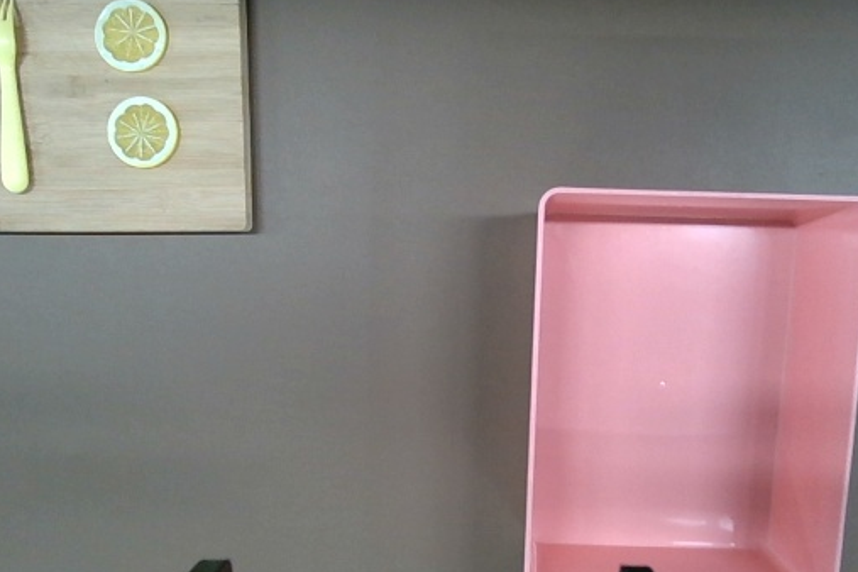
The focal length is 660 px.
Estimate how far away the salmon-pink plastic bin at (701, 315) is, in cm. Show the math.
True span ~ 25.3 cm
Opposite edges: (533, 397), (856, 409)
Span in the image = sqrt((856 - 533)**2 + (409 - 397)**2) = 323 px
Depth = focal length * true span / span in the image = 660 * 25.3 / 323 = 51.7 cm
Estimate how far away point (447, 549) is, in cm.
60.5
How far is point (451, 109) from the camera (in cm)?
55.6
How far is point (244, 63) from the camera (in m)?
0.549
